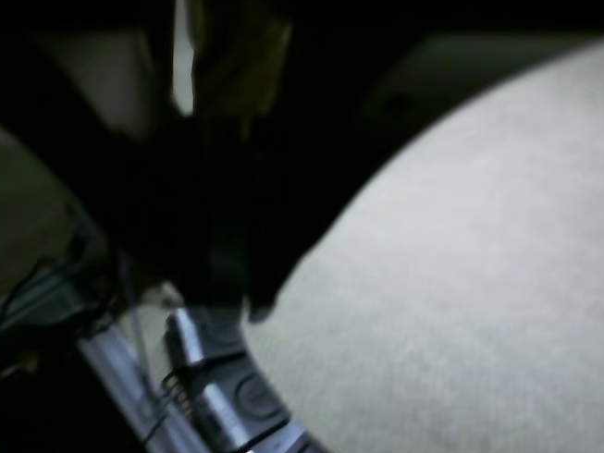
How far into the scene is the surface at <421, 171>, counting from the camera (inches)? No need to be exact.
about 41 in

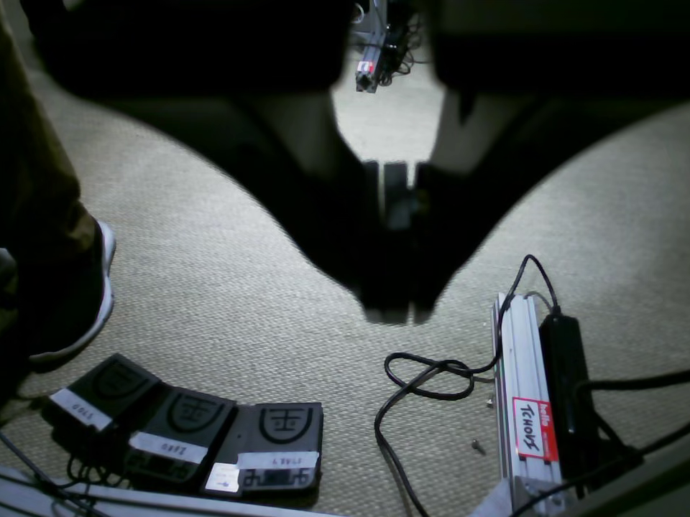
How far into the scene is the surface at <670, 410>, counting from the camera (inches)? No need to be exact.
about 22 in

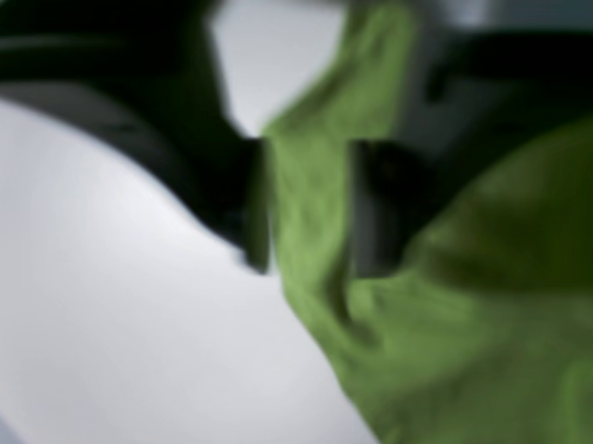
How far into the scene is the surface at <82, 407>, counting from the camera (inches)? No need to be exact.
about 10 in

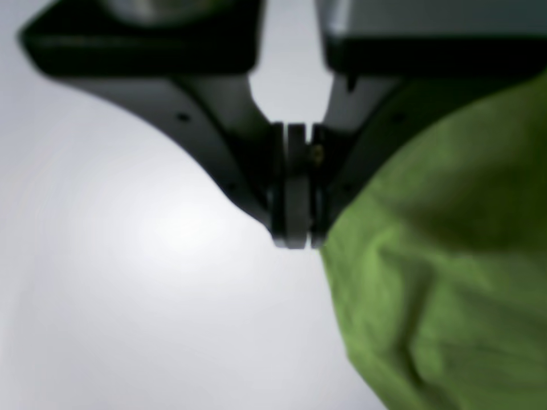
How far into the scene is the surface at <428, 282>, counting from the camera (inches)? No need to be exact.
about 6 in

